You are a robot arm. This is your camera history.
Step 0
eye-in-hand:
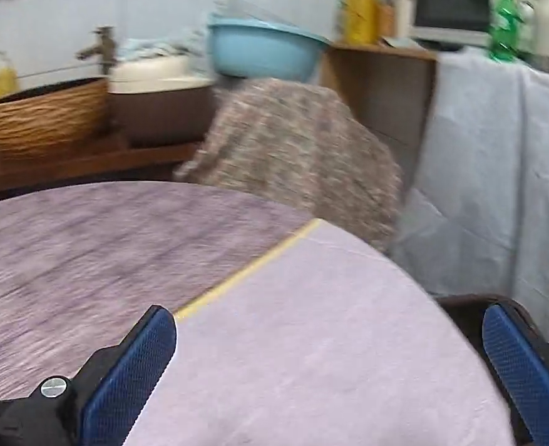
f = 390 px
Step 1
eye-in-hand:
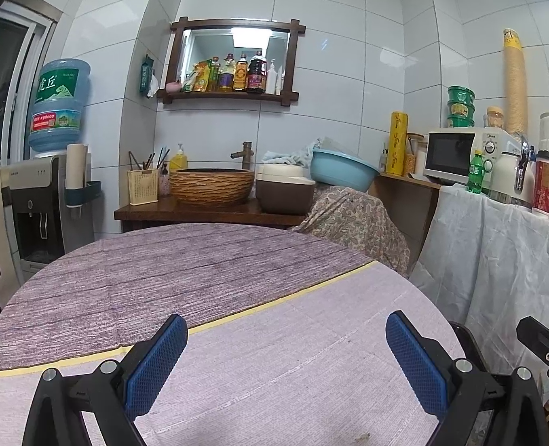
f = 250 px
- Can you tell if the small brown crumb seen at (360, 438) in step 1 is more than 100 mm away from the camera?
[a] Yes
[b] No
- a
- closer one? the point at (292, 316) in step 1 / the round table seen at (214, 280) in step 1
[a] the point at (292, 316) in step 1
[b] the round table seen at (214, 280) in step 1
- a
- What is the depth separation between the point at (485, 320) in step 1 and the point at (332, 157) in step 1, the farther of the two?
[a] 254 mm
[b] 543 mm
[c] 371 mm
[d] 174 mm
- b
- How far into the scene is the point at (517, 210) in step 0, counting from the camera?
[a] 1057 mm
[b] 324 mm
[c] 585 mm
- c
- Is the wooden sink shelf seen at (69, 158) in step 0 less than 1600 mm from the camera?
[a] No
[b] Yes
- b
